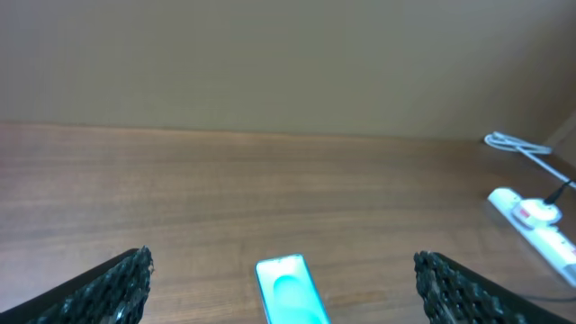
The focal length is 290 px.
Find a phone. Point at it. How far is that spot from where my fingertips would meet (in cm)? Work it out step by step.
Where the fingertips would meet: at (285, 266), depth ≈ 9.5 cm
Phone: at (291, 297), depth ≈ 35.9 cm
Forward = object depth − fingertip depth = 35.9 − 9.5 = 26.4 cm
Right of the fingertips ≈ 0.4 cm
Down from the fingertips ≈ 13.3 cm
Distance = √(forward² + right² + down²) = √(26.4² + 0.4² + 13.3²) = 29.6 cm
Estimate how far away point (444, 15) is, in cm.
55.4
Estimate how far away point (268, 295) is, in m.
0.356
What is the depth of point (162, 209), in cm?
43.4
